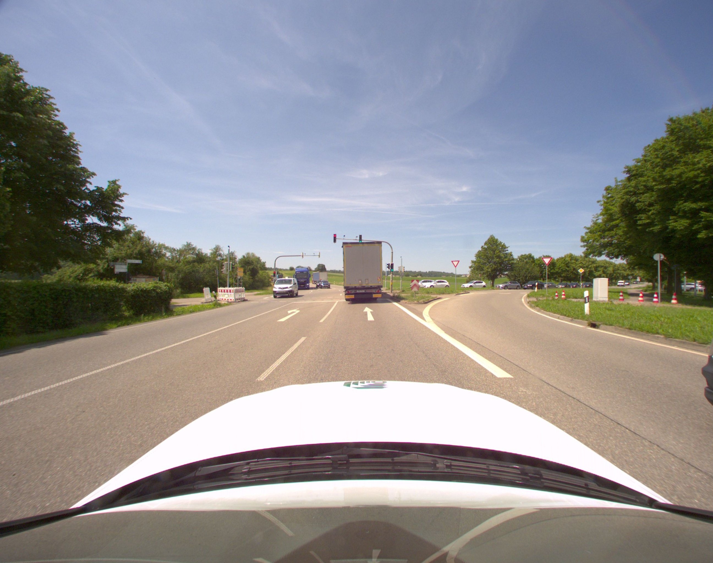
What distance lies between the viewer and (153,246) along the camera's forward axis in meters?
26.6

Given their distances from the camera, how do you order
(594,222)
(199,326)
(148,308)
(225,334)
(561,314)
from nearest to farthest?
(225,334) < (199,326) < (561,314) < (148,308) < (594,222)

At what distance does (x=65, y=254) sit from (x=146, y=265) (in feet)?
41.9

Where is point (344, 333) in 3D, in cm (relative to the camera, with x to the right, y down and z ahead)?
(-49, 155, 779)

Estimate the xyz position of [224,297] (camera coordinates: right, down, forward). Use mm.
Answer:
(-11207, 1404, 21814)

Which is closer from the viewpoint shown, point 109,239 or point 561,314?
point 561,314

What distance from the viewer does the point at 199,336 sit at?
7.61 metres

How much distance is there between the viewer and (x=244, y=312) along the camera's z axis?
45.1 ft

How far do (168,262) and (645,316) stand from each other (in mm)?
37427

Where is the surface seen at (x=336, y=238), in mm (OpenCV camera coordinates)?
(-2518, -4215, 27257)

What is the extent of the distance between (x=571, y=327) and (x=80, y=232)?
1070 inches

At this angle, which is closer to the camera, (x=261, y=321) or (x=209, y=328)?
(x=209, y=328)

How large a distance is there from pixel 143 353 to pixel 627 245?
33.7 metres

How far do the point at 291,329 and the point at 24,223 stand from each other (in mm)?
15242

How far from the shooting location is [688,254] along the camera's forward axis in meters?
16.6

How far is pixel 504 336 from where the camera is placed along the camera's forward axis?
23.8 ft

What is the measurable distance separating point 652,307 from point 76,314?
77.6 feet

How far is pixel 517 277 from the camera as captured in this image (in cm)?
6374

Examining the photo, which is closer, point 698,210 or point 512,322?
point 512,322

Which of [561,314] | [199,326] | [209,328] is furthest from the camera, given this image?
[561,314]

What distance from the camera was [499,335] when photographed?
7.31 m

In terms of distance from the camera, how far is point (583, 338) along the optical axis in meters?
6.90

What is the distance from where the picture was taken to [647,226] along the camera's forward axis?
1687 cm
